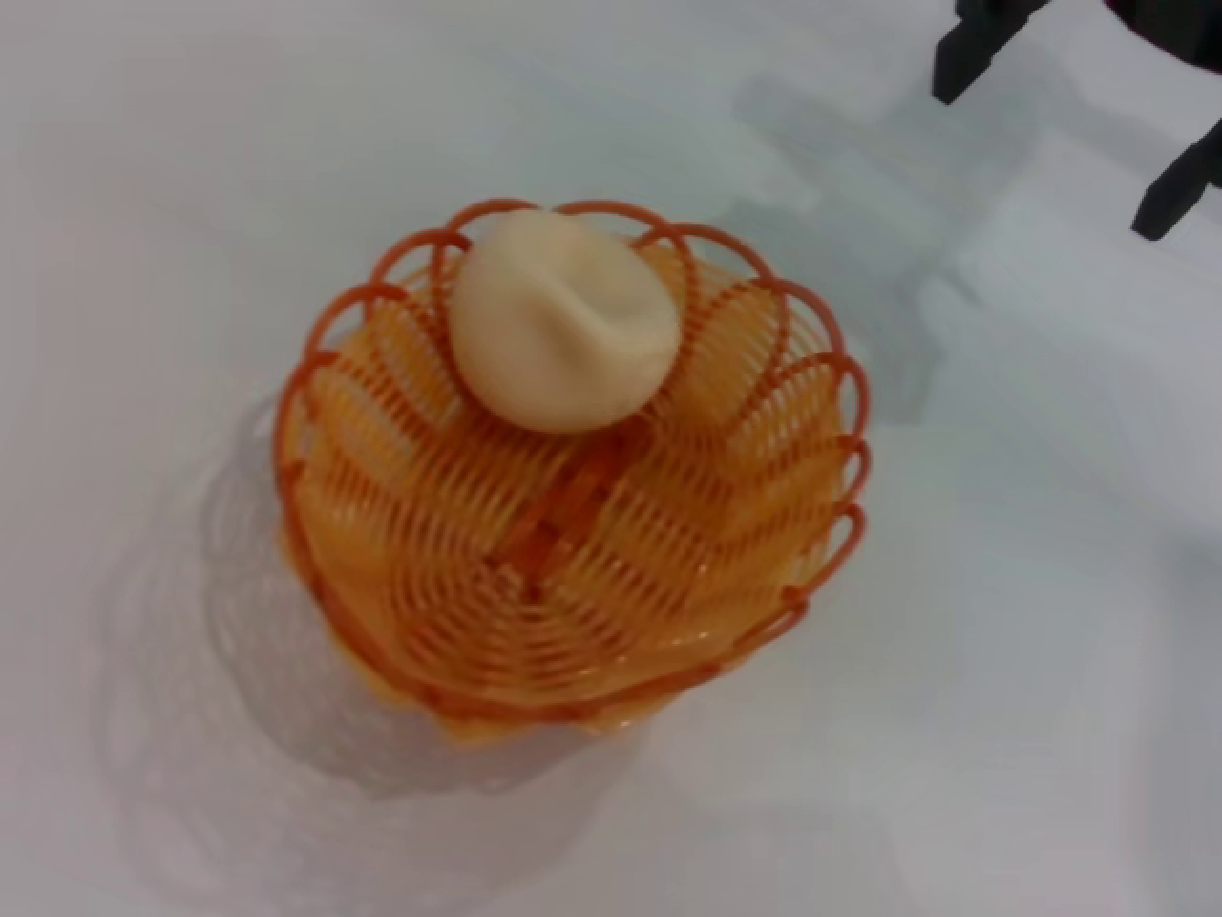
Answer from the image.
What's the minimum gripper opening that fits around the pastry in inches? Reply in plain English.
Answer:
I'd put it at 2.3 inches.
i need the depth for the pastry
(Unit: inches) Reply in plain English.
Answer:
Depth: 11.0 inches.
